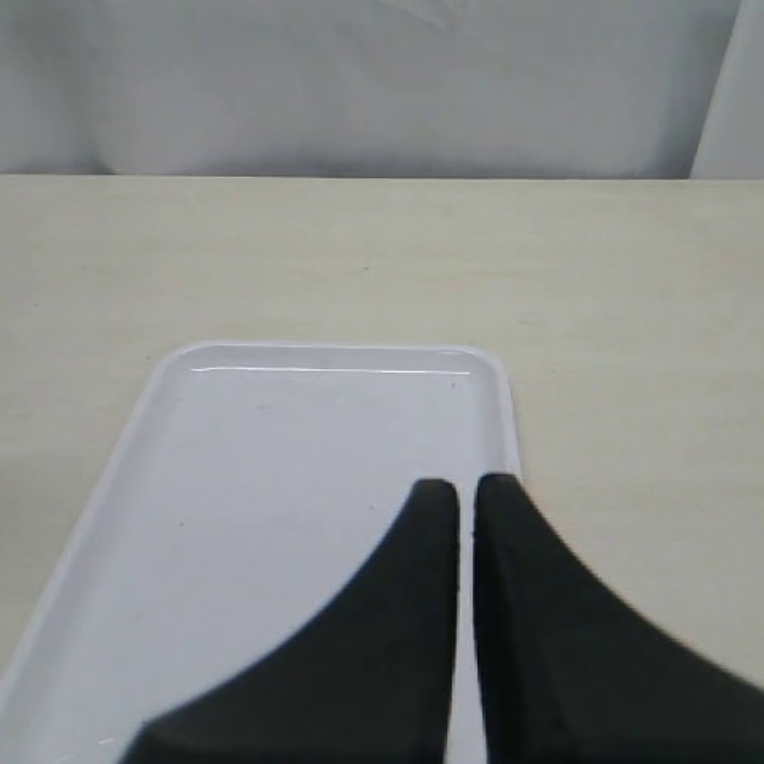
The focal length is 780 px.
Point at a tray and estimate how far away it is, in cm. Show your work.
Location: (268, 460)
Endpoints: (26, 631), (477, 350)
Apparent span = √((477 - 26)² + (631 - 350)²) = 531 px
Real span ≈ 24.7 cm
Distance from the camera = focal length × real span / apparent span = 780 × 24.7 / 531 = 36.3 cm
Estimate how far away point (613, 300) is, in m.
0.50
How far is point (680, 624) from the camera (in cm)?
31.1
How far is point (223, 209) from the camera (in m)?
0.58
